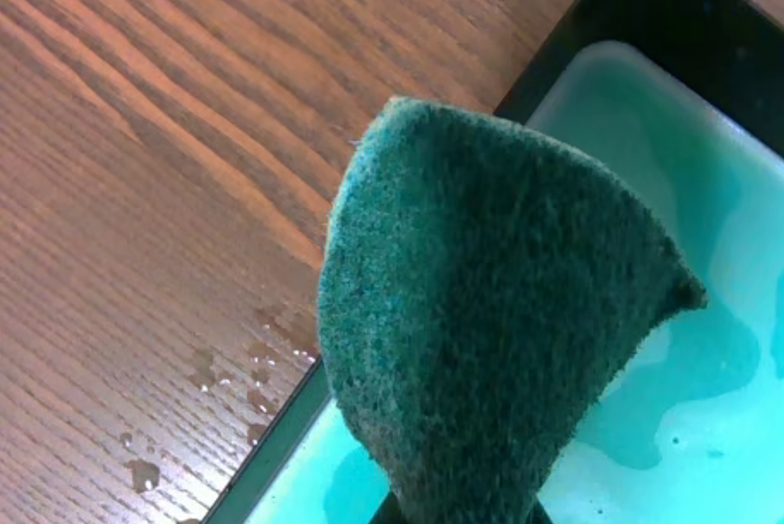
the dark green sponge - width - 42 mm
